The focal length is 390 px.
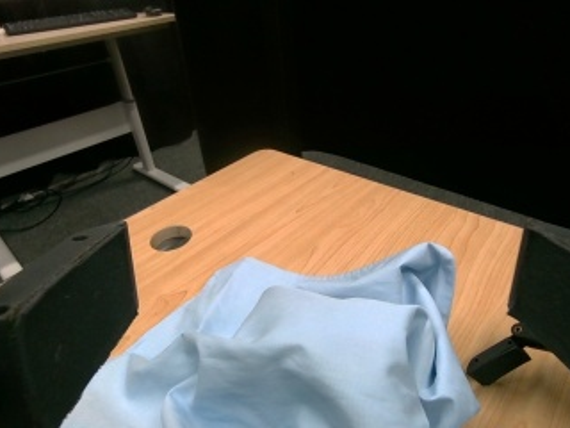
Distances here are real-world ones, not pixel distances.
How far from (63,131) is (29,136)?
0.427 feet

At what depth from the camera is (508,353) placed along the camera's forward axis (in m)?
0.266

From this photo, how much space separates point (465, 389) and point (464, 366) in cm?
9.5

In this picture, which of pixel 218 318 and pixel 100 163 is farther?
pixel 100 163

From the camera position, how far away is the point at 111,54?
1.677 m

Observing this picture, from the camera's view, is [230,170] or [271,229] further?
[230,170]

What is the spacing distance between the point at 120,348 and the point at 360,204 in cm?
32.1

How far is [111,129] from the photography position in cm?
179.9

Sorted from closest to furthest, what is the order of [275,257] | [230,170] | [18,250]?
[275,257] → [230,170] → [18,250]

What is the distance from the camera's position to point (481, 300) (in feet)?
1.166

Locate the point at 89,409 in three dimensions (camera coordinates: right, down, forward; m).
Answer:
(-0.138, 0.138, 0.270)

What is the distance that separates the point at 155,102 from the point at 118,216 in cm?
76.0

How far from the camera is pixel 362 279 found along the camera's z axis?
26.8 centimetres

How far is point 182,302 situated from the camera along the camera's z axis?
1.237 ft

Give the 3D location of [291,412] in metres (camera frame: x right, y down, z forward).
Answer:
(0.003, 0.107, 0.207)

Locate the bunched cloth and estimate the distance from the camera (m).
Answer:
[298,355], 0.197 m

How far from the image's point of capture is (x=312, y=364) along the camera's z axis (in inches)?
7.57

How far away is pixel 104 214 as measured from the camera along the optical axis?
1.728 m
